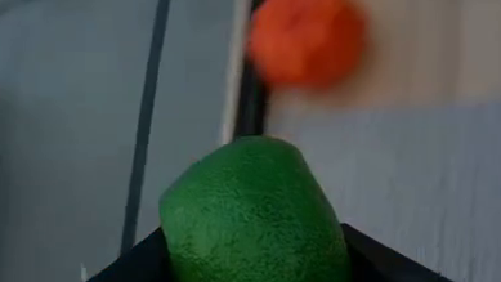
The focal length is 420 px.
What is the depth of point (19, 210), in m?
2.10
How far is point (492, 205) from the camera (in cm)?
22.7
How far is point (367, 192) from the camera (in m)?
0.27
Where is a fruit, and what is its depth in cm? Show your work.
Position in the image: (259, 255)
Edge pixels: (174, 276), (344, 246)
Size in pixels = √((344 − 174)² + (276 − 246)²) = 173 px
Physical size ≈ 3.6 cm
Depth = focal length × physical size ÷ size in pixels = 420 × 3.6 ÷ 173 = 8.7 cm
